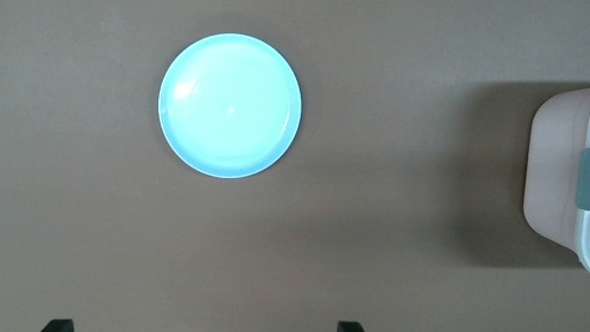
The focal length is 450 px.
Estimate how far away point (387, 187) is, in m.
0.61
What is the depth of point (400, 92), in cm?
59.4
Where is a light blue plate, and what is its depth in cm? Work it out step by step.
Position in the image: (230, 105)
Opposite edges: (179, 157), (280, 55)
Apparent size = √((280 − 179)² + (157 − 55)²) = 144 px
Actual size ≈ 18.6 cm
Depth = focal length × actual size / apparent size = 450 × 18.6 / 144 = 58.1 cm
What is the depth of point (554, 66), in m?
0.59
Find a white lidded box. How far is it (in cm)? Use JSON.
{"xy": [563, 179], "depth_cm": 51.8}
